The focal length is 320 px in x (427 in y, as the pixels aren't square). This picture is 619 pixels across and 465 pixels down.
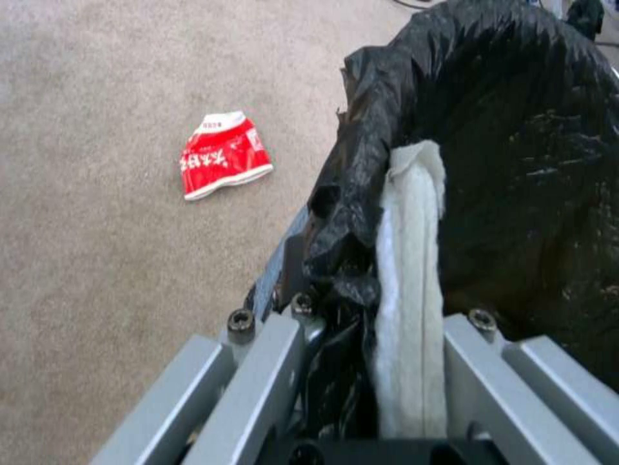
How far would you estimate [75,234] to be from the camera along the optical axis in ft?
1.458

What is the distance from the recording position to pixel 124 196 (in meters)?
0.493

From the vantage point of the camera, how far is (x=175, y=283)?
17.50 inches

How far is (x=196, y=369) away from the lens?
0.078m

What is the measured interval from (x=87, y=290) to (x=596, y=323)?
51.4 cm

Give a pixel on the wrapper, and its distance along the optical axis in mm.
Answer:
(222, 155), 549 mm

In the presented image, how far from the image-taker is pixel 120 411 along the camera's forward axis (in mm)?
356

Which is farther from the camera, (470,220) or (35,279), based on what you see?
(35,279)

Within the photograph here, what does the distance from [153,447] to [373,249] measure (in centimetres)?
6.6

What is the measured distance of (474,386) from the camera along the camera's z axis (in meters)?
0.073

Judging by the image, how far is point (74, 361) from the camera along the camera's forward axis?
36.9 centimetres

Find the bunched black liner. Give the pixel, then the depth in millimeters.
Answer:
(348, 214), 91 millimeters

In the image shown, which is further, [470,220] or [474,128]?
[470,220]

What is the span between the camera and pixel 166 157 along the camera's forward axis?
55.1cm

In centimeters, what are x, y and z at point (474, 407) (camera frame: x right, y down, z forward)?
(3.8, 3.1, 7.3)

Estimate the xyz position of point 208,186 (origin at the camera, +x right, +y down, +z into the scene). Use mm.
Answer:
(-166, -54, 520)

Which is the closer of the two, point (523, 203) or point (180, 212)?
point (523, 203)

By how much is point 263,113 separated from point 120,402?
47.4cm

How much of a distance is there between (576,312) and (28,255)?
581 millimetres
